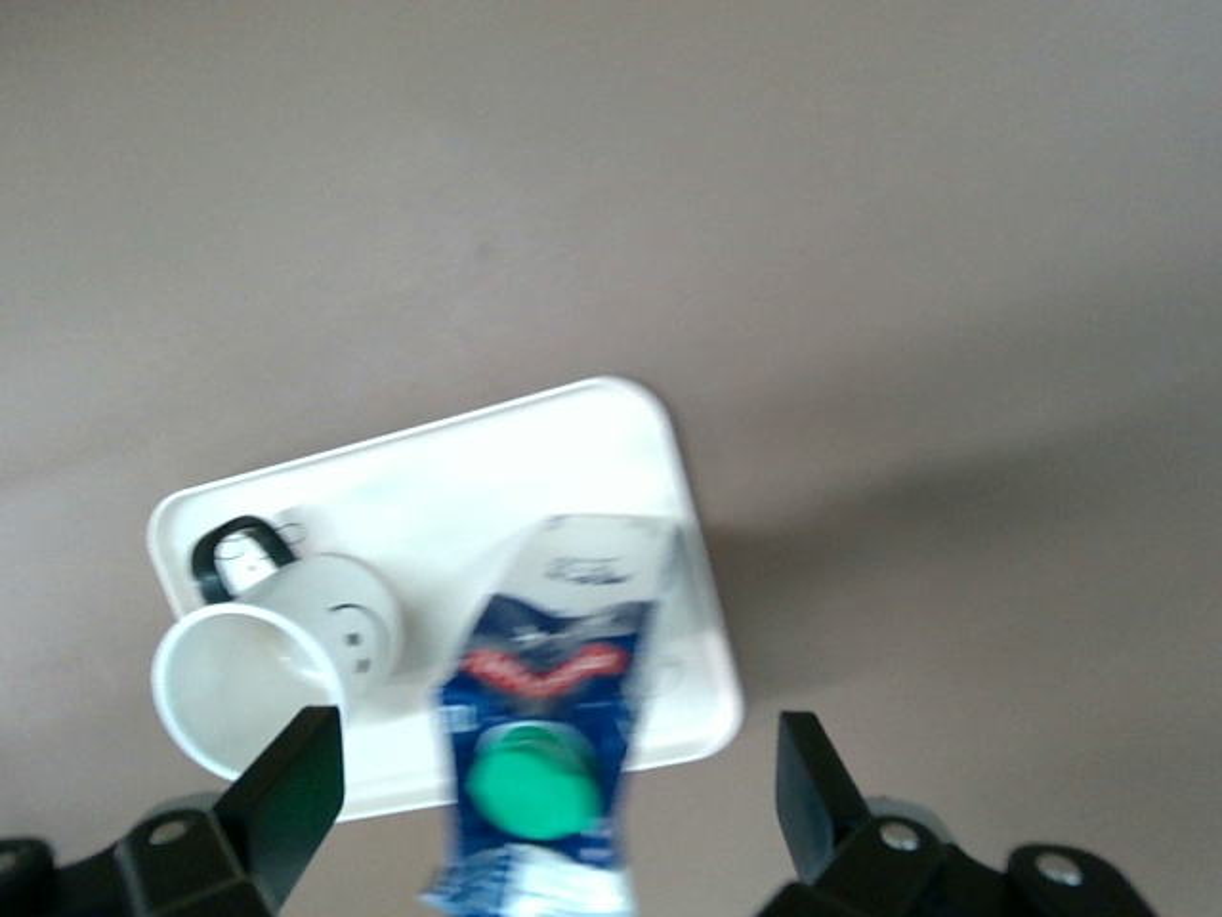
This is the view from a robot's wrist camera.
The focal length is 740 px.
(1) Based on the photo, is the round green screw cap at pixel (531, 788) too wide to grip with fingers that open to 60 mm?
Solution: nope
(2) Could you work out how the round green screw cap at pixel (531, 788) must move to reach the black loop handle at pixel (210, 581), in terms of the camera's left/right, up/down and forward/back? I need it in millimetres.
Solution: left by 181 mm; up by 34 mm; forward by 157 mm
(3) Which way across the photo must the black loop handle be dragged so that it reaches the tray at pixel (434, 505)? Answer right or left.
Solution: right
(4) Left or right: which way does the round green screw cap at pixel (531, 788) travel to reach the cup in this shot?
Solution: left
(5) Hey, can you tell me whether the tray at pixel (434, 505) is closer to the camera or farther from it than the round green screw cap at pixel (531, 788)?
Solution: farther
